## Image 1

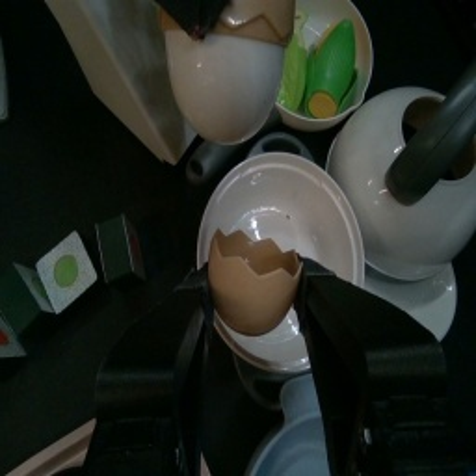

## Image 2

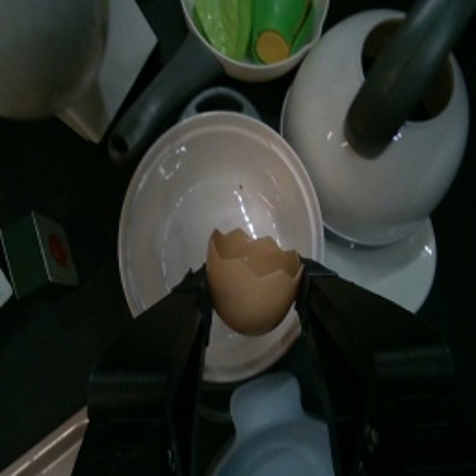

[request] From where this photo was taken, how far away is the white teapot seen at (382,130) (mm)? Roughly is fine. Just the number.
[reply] 148
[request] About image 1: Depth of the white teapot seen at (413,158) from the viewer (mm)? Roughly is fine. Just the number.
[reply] 183
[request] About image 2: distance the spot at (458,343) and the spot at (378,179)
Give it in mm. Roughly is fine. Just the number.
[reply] 140
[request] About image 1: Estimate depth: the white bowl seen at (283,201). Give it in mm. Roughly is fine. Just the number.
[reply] 252
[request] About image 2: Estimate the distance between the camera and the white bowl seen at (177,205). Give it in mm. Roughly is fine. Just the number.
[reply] 214
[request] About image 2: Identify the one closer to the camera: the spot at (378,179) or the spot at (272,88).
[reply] spot at (378,179)
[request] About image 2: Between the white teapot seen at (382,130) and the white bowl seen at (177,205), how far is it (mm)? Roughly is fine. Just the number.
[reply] 137
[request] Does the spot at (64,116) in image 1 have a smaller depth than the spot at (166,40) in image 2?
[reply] no
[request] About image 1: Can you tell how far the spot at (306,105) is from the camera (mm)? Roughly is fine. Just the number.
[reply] 281
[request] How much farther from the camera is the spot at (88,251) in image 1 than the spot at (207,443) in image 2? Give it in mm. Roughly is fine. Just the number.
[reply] 53
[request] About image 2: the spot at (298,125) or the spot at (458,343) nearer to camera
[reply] spot at (298,125)
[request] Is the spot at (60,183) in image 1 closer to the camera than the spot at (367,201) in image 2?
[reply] no
